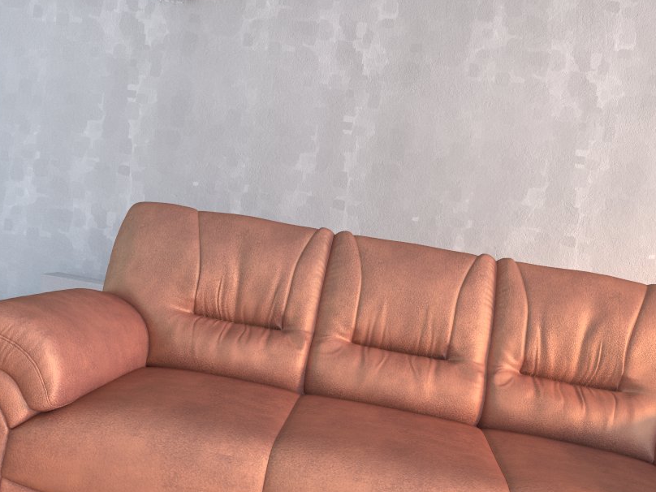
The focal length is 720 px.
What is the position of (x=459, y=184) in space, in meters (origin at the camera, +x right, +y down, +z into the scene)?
(0.60, -0.28, 3.32)

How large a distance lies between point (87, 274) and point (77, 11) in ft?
4.17

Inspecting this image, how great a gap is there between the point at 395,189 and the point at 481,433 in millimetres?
1475

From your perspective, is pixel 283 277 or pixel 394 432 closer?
pixel 394 432

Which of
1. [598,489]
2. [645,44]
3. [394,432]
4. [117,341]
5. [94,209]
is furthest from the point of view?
[94,209]

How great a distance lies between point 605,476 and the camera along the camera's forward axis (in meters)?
1.85

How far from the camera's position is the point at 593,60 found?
10.7 ft

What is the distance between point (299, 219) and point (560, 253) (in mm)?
1194

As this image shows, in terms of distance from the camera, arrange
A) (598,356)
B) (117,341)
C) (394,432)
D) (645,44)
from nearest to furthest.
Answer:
(394,432) → (117,341) → (598,356) → (645,44)

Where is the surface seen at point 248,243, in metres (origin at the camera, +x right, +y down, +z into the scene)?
(-0.27, -0.01, 2.42)

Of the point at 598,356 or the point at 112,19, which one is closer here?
the point at 598,356

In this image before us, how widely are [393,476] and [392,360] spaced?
25.6 inches

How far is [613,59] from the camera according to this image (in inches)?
128

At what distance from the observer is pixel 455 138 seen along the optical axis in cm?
332

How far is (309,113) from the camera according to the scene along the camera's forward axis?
3.37 meters

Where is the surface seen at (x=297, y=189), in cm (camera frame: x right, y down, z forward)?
(-14, -26, 338)

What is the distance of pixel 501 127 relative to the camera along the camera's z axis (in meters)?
3.30

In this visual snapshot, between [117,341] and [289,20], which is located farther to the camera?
[289,20]

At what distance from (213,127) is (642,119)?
6.35 feet

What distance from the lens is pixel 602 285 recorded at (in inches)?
93.6

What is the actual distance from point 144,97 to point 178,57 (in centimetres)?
25

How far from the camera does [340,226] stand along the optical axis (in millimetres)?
3369

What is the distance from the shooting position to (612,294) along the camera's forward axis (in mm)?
2352
